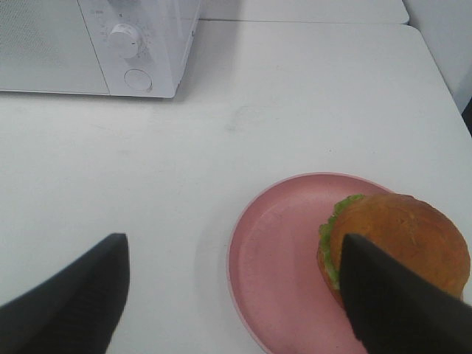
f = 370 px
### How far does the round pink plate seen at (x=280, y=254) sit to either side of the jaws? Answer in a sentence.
Compared with the fingertips, the round pink plate seen at (x=280, y=254) sits off to the side by 4.9 cm to the right.

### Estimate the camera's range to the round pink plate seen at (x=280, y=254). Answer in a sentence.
Looking through the camera, the round pink plate seen at (x=280, y=254) is about 37.1 cm away.

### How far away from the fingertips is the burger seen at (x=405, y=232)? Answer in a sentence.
The distance from the fingertips to the burger seen at (x=405, y=232) is 20.5 cm.

